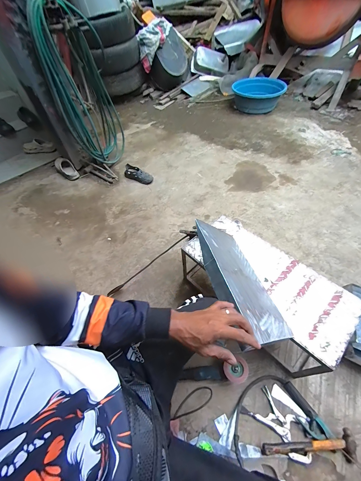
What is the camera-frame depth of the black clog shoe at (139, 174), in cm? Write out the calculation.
Opposite edges: (125, 170), (153, 180)
Actual size across the view ≈ 26.1 cm
Size in the image = √((153 − 125)² + (180 − 170)²) = 30 px
Focal length ≈ 200 px
Distance = focal length × actual size ÷ size in the image = 200 × 26.1 ÷ 30 = 174.0 cm
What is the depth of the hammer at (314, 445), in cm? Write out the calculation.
Opposite edges: (262, 445), (356, 453)
Actual size across the view ≈ 33.6 cm
Size in the image = √((356 − 262)² + (453 − 445)²) = 94 px
Distance = focal length × actual size ÷ size in the image = 200 × 33.6 ÷ 94 = 71.5 cm
